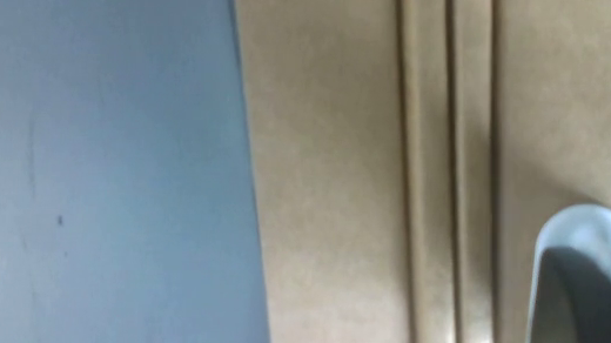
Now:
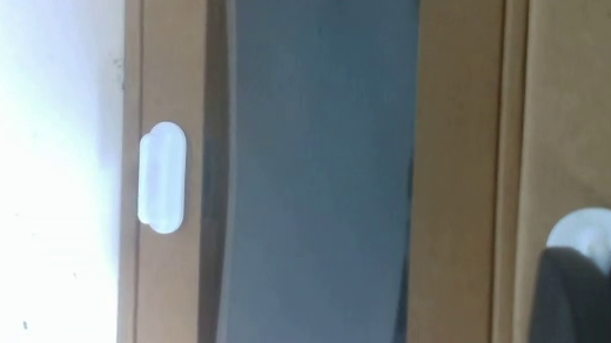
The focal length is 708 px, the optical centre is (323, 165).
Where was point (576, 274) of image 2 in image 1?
on the gripper
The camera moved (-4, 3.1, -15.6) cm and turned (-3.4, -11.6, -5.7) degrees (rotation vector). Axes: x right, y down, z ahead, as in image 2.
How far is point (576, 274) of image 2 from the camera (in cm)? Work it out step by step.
Same point in image 1: it moves with the camera, so can't triangulate
Estimated depth ≈ 10.1 cm
